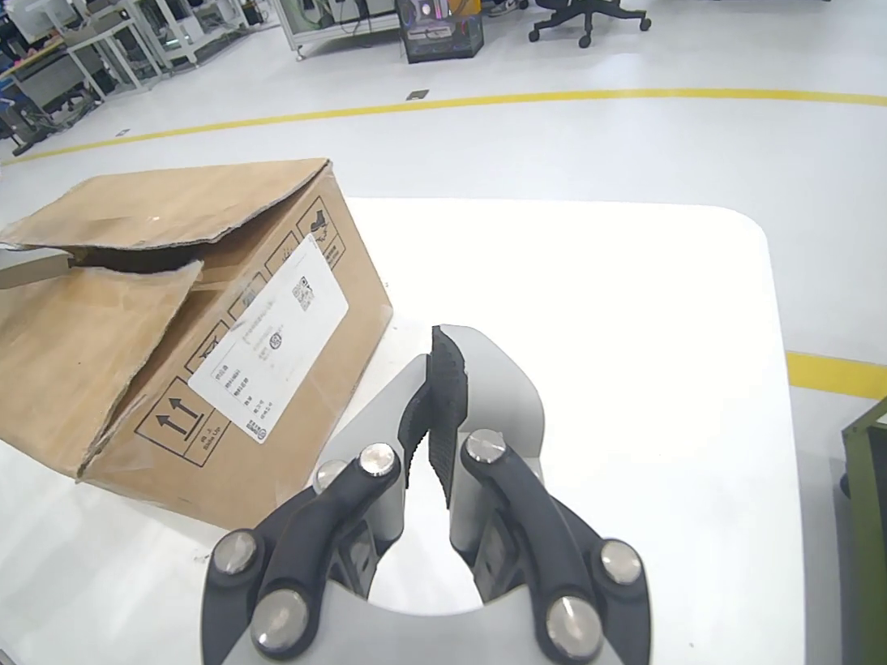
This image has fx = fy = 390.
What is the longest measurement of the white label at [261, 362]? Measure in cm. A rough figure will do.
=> 12
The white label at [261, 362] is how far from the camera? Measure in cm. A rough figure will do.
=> 24
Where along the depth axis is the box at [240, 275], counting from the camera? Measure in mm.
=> 219
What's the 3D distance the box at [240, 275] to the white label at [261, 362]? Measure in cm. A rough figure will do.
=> 6
